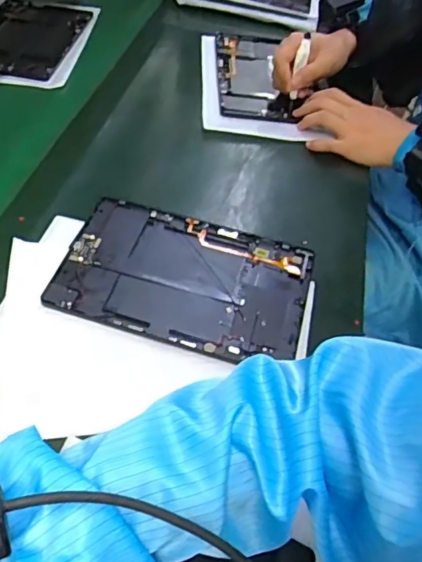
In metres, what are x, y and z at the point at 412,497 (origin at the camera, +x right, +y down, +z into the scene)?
(0.084, 0.090, 0.224)

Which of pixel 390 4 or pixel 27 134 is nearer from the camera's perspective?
pixel 27 134

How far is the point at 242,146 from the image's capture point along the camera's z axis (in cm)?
69.1

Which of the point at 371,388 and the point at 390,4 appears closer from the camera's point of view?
the point at 371,388

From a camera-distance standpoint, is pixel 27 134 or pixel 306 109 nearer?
pixel 27 134

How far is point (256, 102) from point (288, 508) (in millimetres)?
630

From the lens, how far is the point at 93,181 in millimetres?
609

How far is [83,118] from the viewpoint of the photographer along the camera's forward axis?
67.9 centimetres

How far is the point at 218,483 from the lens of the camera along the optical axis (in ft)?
0.844

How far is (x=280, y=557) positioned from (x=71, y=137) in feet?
1.701

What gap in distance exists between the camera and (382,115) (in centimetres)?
67.5

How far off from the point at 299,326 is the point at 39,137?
15.52 inches

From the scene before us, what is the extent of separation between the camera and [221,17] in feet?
3.029

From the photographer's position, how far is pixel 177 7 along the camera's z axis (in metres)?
0.934

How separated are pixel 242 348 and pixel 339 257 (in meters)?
0.160

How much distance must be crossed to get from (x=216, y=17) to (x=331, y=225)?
537 millimetres

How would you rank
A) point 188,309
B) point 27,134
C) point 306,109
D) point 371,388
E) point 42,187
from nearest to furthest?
point 371,388 → point 188,309 → point 42,187 → point 27,134 → point 306,109

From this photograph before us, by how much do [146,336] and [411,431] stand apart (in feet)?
0.873

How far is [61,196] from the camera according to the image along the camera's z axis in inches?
22.85

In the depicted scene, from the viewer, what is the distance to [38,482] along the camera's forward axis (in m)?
0.240

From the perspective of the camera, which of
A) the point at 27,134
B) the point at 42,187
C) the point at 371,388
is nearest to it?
the point at 371,388

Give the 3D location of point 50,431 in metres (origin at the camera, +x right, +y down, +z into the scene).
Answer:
(-0.124, 0.117, 0.402)

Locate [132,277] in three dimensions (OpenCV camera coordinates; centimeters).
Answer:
(-7.7, -0.3, 50.9)
